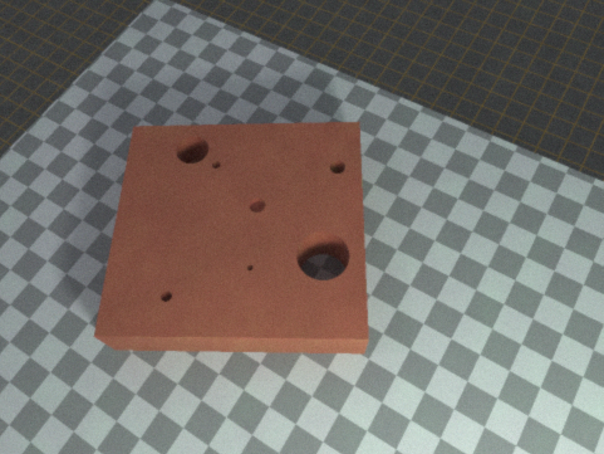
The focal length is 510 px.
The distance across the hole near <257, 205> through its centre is 1.4 centimetres.
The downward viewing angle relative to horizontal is 63 deg.
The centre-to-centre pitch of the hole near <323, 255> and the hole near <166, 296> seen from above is 12.7 centimetres.
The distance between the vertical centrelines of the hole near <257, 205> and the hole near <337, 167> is 7.7 centimetres.
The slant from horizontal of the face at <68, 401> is 0 deg.
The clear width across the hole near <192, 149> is 3.0 centimetres.
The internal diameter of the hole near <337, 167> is 1.3 centimetres.
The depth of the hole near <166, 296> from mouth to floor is 1.1 centimetres.
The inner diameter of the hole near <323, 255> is 4.2 centimetres.
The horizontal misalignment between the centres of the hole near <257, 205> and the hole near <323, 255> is 7.2 centimetres.
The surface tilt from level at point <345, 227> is 0 deg.
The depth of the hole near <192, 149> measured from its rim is 3.4 centimetres.
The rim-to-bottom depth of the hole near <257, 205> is 0.5 centimetres.
